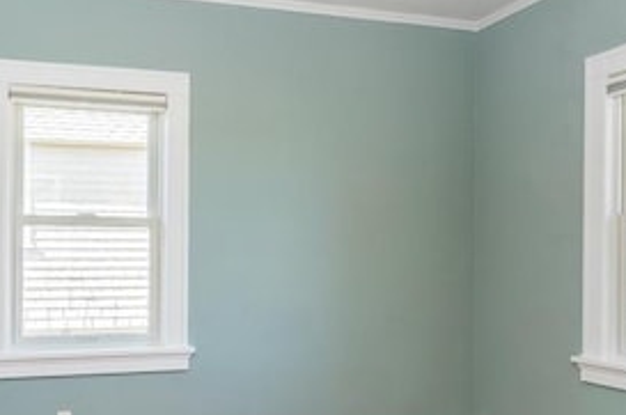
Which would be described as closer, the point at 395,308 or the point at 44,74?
the point at 44,74

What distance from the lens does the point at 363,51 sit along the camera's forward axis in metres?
4.04

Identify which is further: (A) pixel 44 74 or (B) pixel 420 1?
(B) pixel 420 1

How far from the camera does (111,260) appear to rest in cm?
338

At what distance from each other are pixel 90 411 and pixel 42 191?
1.13 meters

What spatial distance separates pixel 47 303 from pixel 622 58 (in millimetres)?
2909

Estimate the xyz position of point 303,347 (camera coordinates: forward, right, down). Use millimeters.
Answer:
(3761, -66, 777)

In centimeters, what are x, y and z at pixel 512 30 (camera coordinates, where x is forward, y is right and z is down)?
(407, 105, -95)

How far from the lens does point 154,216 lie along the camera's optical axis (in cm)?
348

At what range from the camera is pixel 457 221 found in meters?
4.23

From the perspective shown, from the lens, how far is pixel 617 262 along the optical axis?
3430 millimetres

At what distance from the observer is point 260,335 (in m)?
3.66

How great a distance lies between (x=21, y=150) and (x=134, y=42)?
79cm

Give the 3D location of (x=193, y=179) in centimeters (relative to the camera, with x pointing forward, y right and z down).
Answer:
(354, -64, -14)

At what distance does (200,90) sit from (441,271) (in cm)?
175

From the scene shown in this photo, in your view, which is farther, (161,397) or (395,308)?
(395,308)

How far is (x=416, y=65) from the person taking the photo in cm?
418

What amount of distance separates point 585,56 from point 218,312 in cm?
218

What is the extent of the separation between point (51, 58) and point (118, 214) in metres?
0.83

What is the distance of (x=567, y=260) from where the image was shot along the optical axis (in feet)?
12.0

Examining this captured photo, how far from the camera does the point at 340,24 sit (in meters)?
3.99
